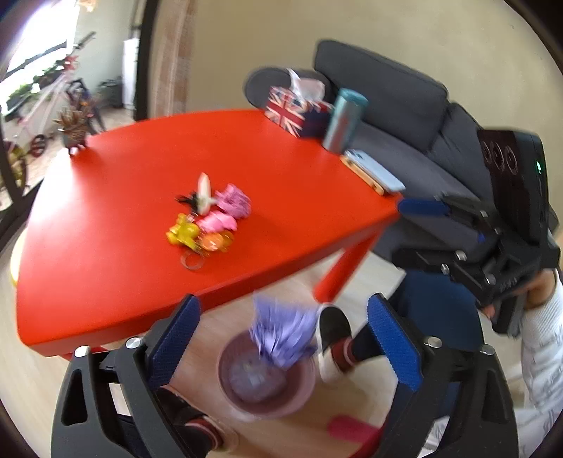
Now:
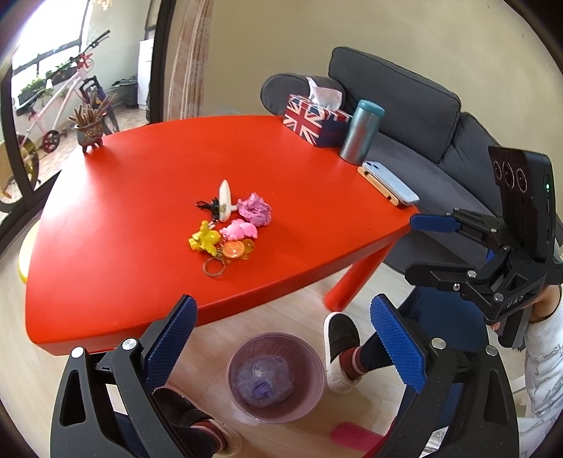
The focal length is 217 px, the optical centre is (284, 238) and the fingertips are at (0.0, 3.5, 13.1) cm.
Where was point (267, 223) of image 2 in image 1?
[246, 215]
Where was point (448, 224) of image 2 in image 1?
[437, 208]
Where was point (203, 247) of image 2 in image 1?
[182, 241]
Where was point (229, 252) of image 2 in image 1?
[208, 244]
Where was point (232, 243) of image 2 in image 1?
[211, 236]
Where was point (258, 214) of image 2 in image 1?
[237, 206]
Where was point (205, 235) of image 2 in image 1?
[184, 228]
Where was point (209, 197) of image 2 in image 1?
[188, 191]
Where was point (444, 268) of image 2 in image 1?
[432, 250]
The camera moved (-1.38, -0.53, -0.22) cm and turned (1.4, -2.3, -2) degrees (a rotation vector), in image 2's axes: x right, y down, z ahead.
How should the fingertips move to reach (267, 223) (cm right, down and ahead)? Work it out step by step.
In image 1: (246, 215)
Lens distortion: small
With the camera's turn undone = (246, 215) rotated by (-1.4, 2.3, 2) degrees = (256, 219)
Shift in x = 256 - 267 = -11 px
Pixels from centre = 256 - 284 = -28 px
Depth = (focal length * move right - pixels from centre * move ahead) / shift = (217 * (-1.38) - (-28) * (-0.22)) / (-11) = (-299.46 - 6.16) / (-11) = -305.62 / (-11) = 27.8 cm
Right of the camera = (x - centre x) * depth / focal length = (267 - 284) * 27.8 / 217 = -2.2 cm
Down from the camera = (y - centre y) * depth / focal length = (223 - 238) * 27.8 / 217 = -1.9 cm
From the fingertips = (right, down, depth) - fingertips = (-2.2, -1.9, 27.8) - (0.0, 3.5, 13.1) = (-2.2, -5.4, 14.7) cm
Between the fingers? no
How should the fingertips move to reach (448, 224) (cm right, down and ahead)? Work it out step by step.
In image 1: (437, 208)
Lens distortion: too large to triangulate
Depth by eye ~ 18.4 cm
Right of the camera ~ 17.6 cm
Down from the camera ~ -1.6 cm
From the fingertips = (right, down, depth) - fingertips = (17.6, -1.6, 18.4) - (0.0, 3.5, 13.1) = (17.6, -5.1, 5.3) cm
Between the fingers? no
